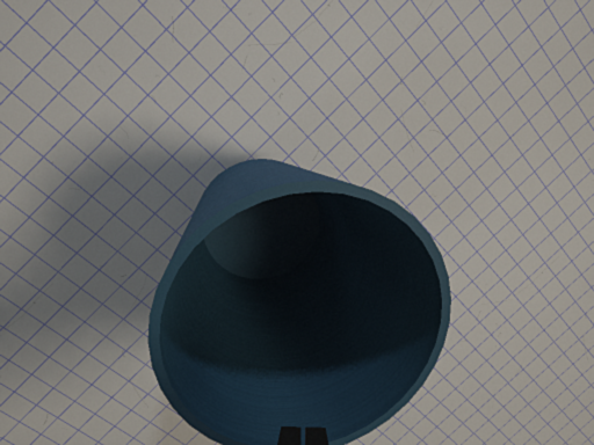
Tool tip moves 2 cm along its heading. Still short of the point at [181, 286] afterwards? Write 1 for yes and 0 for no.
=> 1
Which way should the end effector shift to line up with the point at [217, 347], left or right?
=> left
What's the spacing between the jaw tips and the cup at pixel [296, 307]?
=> ~9.6 cm
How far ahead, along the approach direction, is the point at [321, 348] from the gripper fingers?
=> ~6.5 cm
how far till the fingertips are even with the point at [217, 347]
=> ~5.5 cm
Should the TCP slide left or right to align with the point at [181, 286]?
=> left
